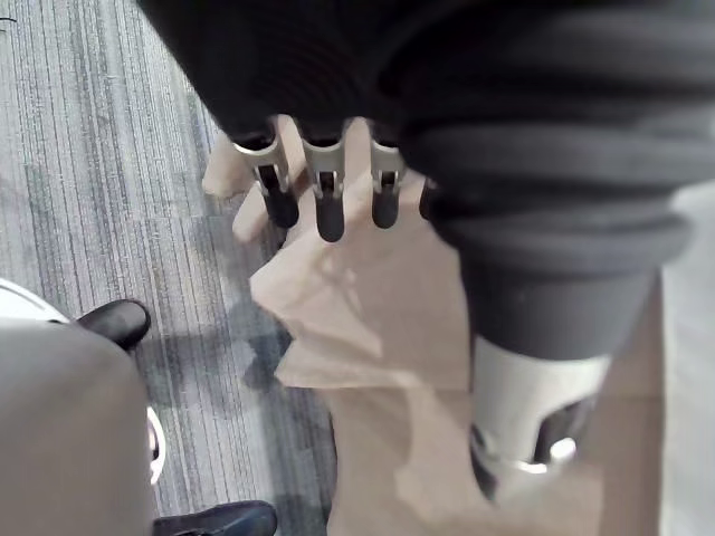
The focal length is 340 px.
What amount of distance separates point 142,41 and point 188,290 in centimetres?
42.7

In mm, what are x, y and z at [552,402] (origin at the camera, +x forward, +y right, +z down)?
(67, 37, 24)

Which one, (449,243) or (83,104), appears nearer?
(449,243)

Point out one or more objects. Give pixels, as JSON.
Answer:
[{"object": "tan bed skirt", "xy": [380, 324]}]

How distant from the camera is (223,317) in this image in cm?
58.0

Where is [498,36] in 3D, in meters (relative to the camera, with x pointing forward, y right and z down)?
(0.046, 0.018, -0.033)

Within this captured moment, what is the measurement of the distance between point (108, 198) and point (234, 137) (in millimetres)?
564

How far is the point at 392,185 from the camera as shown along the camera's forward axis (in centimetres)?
14.2

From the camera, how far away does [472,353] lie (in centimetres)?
7.4

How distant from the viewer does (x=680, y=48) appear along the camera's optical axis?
0.130ft

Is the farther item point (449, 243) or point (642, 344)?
point (642, 344)

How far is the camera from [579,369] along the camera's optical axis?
63 mm

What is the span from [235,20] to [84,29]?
0.730 meters

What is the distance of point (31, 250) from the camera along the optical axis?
1.590 feet

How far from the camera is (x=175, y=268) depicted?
556 millimetres

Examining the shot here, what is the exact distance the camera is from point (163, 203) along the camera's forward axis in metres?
0.558

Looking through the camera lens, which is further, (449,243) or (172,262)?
(172,262)

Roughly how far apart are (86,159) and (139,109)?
11.5 centimetres
